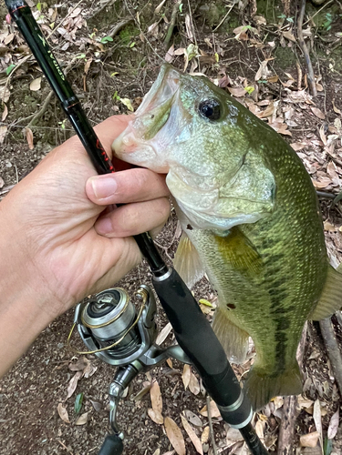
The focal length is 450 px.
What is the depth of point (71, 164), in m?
0.321
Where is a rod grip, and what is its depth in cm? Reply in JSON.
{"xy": [202, 348], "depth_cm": 35.9}
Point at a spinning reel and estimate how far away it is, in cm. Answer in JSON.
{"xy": [123, 338], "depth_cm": 35.8}
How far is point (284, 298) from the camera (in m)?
0.391
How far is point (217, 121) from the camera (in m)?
0.350
